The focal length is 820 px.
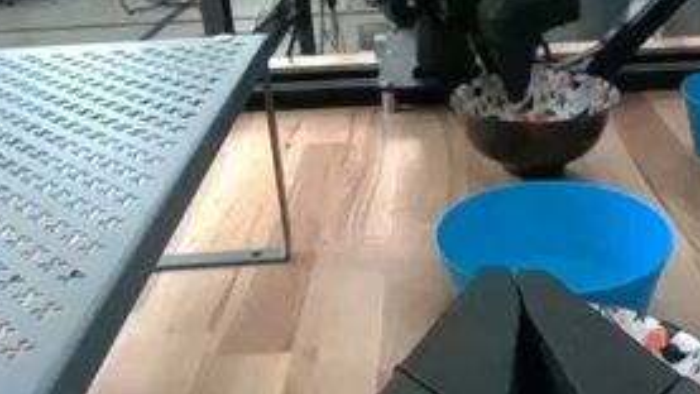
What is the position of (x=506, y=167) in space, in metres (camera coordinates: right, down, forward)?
(0.115, -0.021, 0.586)

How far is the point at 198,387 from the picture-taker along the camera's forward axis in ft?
1.319

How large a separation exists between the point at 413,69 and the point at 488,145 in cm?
19.8

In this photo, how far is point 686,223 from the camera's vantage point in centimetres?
49.8

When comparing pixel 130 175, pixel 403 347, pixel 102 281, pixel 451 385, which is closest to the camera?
pixel 451 385

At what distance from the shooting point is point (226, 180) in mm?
629

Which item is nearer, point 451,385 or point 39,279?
point 451,385

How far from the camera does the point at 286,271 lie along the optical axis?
1.620ft

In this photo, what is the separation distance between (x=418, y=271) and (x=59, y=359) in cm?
30.6

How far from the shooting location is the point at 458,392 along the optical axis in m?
0.070

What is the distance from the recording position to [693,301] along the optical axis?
418 mm

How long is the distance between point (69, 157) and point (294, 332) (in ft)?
0.549

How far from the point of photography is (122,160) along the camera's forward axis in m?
0.303

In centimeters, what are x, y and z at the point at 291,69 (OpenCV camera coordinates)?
(-5.6, -13.0, 84.1)

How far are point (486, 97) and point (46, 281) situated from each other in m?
0.446

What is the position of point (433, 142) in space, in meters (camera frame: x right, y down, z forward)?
(0.069, -0.044, 0.662)

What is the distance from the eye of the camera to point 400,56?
2.552 feet

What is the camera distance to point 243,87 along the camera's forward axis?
1.280 ft

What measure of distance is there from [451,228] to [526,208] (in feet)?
0.181

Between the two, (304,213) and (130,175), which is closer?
(130,175)

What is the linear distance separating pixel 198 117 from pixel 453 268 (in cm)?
13.8

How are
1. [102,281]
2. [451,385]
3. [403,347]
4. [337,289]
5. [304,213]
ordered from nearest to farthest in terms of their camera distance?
[451,385] < [102,281] < [403,347] < [337,289] < [304,213]

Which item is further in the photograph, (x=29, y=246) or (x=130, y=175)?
(x=130, y=175)
